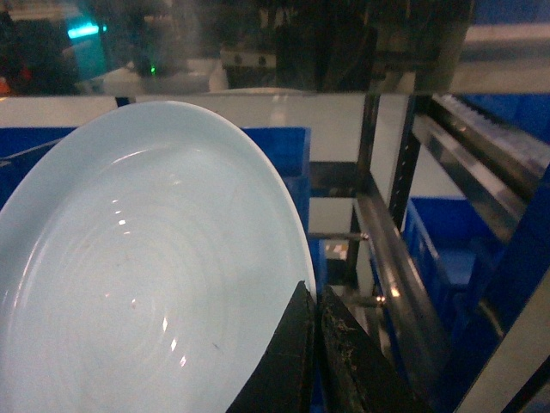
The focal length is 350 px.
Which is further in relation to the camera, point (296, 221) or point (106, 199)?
point (106, 199)

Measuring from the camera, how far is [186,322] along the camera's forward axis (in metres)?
0.132

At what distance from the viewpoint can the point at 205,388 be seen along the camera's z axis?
117 mm

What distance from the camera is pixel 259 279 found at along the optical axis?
119 millimetres

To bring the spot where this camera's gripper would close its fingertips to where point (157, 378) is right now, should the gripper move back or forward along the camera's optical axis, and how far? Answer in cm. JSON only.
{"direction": "forward", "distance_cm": 2.7}

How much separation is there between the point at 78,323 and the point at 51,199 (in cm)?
6.3

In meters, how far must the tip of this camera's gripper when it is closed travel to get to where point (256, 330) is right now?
0.027

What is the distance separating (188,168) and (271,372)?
0.100 m

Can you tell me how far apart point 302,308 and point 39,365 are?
136 millimetres

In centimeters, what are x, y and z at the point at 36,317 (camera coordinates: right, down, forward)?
(-11.4, 4.8, 15.9)

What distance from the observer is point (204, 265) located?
13.4 cm

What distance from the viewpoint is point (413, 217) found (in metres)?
1.097

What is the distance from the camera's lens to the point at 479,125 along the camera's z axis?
656 millimetres

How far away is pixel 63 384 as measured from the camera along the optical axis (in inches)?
5.64

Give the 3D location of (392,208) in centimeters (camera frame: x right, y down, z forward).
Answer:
(32.7, -1.6, 101.4)

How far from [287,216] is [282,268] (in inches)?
0.74

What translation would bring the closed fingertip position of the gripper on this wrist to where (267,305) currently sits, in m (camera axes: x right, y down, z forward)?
(-0.014, 0.007, 0.013)

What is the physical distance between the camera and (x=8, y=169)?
2.312 ft

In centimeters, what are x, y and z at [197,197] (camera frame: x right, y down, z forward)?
(-3.5, -0.7, 14.1)

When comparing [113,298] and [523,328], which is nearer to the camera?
[113,298]

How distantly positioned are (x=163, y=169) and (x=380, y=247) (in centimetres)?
64.2

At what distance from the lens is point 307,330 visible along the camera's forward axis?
0.078m

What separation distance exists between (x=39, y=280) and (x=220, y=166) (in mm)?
111

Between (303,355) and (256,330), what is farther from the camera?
(256,330)

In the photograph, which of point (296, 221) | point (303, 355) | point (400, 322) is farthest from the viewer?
point (400, 322)

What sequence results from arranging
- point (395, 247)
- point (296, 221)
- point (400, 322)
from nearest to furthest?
point (296, 221), point (400, 322), point (395, 247)

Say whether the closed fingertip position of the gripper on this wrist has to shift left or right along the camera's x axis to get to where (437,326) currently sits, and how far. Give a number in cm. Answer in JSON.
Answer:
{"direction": "right", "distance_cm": 21.6}
